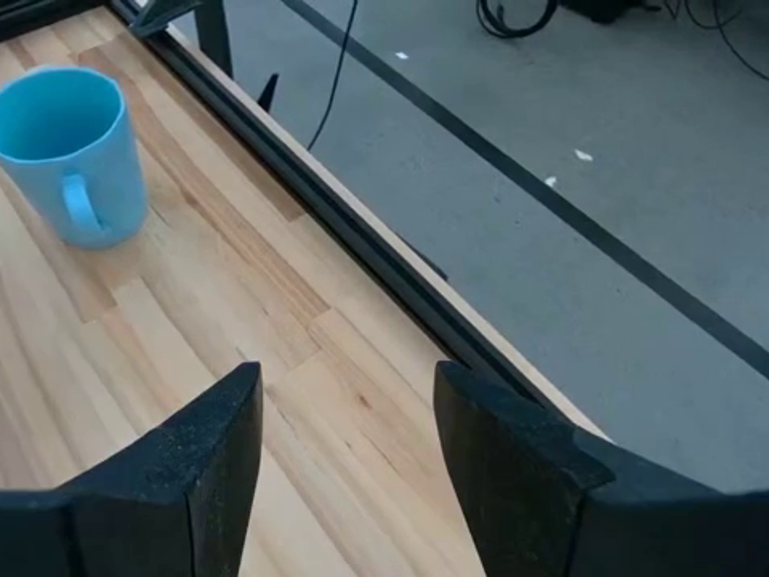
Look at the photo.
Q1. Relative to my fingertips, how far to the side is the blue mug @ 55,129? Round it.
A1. left 8 in

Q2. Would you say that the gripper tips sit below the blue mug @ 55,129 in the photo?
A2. yes

